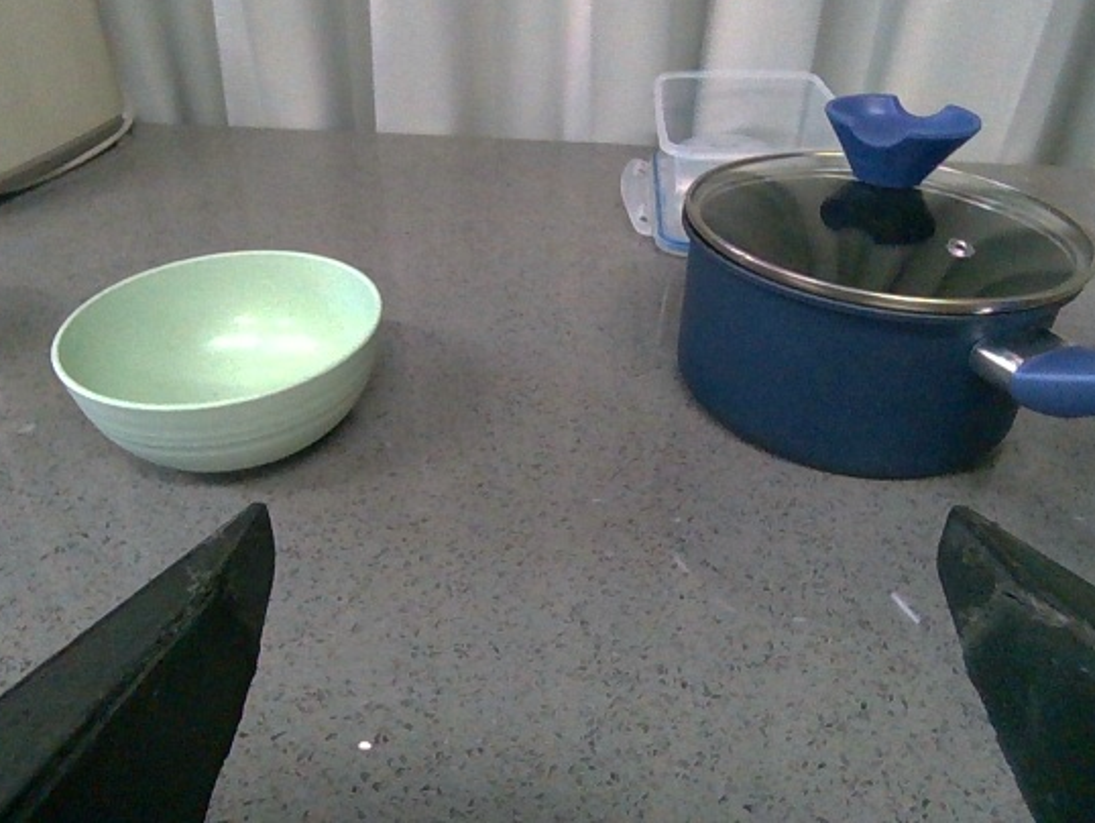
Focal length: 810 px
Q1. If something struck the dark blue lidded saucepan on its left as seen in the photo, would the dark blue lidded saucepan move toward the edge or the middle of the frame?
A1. the edge

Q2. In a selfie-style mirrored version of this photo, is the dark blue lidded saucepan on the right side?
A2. no

